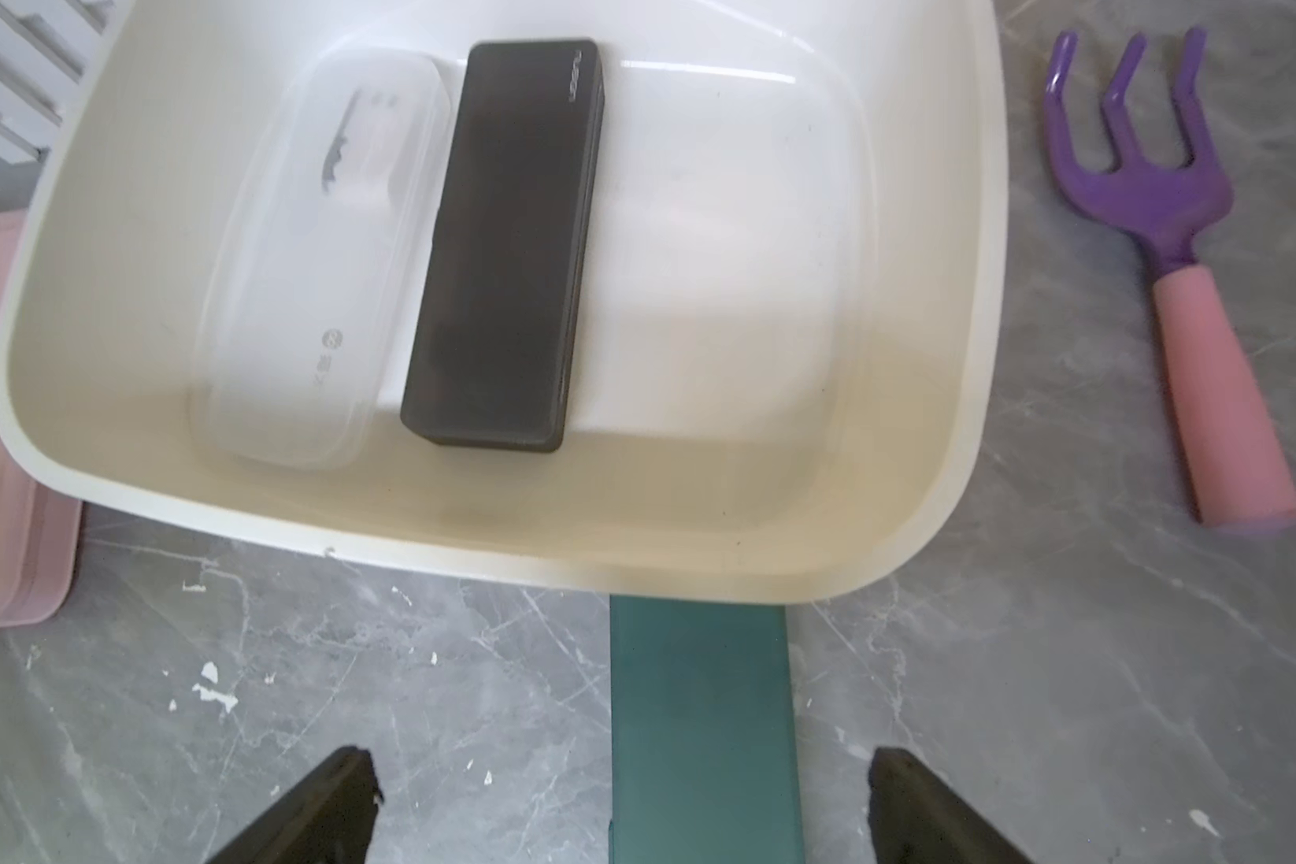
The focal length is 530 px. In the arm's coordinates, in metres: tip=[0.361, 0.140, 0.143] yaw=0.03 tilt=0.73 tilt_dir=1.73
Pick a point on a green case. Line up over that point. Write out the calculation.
Green case: at (708, 843)
Where the gripper would land: (641, 695)
Gap right in the picture ≈ 0.024 m
Gap up in the picture ≈ -0.047 m
Picture right, in the arm's axes = (cos(yaw), sin(yaw)) = (cos(0.03), sin(0.03)) = (1.000, 0.030)
Picture up, in the arm's axes = (-sin(yaw), cos(yaw)) = (-0.030, 1.000)
Move = gap right × picture right + gap up × picture up = 0.024 × (1.000, 0.030) + (-0.047) × (-0.030, 1.000) = (0.025, -0.046) m
New position = tip + move = (0.361, 0.140) + (0.025, -0.046) = (0.386, 0.094) m
Distance to move = √(0.025² + (-0.046)²) = 0.052 m
Lined up before the move (within 0.02 m)? 0.052 ≥ 0.02, so no
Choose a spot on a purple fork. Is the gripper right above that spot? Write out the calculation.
Purple fork: at (1159, 203)
Where the gripper would land: (641, 695)
Gap right in the picture ≈ 0.235 m
Gap up in the picture ≈ 0.199 m
Picture right, in the arm's axes = (cos(yaw), sin(yaw)) = (cos(0.03), sin(0.03)) = (1.000, 0.030)
Picture up, in the arm's axes = (-sin(yaw), cos(yaw)) = (-0.030, 1.000)
Move = gap right × picture right + gap up × picture up = 0.235 × (1.000, 0.030) + 0.199 × (-0.030, 1.000) = (0.229, 0.206) m
New position = tip + move = (0.361, 0.140) + (0.229, 0.206) = (0.590, 0.346) m
Distance to move = √(0.229² + 0.206²) = 0.308 m
Lined up (within 0.02 m)? 0.308 ≥ 0.02, so no
